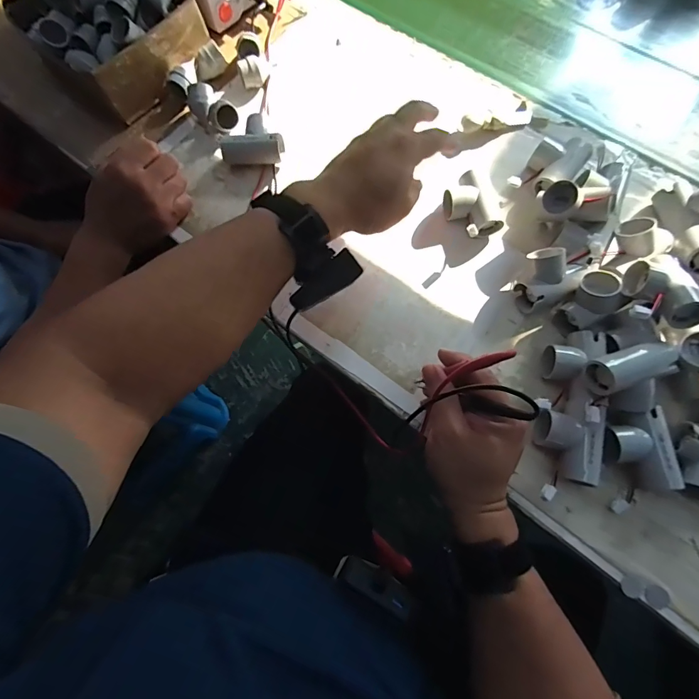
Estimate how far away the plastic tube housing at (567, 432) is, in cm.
36.8
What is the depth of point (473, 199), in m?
0.431
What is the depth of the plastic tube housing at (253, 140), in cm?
48.8
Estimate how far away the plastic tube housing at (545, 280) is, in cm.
40.7
